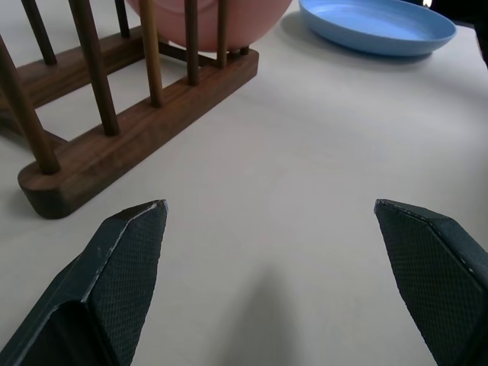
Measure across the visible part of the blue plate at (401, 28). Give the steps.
True size ≈ 17.3 cm
Opposite edges: (310, 28), (455, 28)
Size in the image = 455 − 310 = 145 px
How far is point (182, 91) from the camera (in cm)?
20.8
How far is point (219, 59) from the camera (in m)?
0.234
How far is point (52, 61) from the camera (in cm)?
22.5
